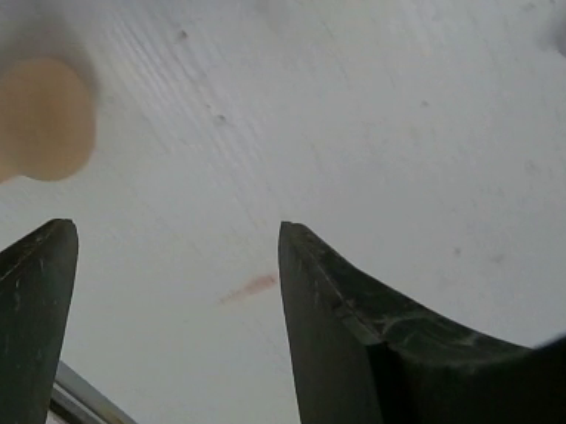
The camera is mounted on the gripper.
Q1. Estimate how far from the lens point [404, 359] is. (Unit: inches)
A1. Close to 2.6 in.

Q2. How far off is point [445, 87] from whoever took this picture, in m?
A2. Depth: 0.210 m.

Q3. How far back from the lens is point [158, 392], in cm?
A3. I'd estimate 30.2 cm.

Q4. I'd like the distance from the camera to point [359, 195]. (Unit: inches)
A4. Roughly 9.3 in from the viewpoint.

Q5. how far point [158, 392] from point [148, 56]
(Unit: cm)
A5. The distance is about 18.7 cm.

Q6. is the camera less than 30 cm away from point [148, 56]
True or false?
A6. True.

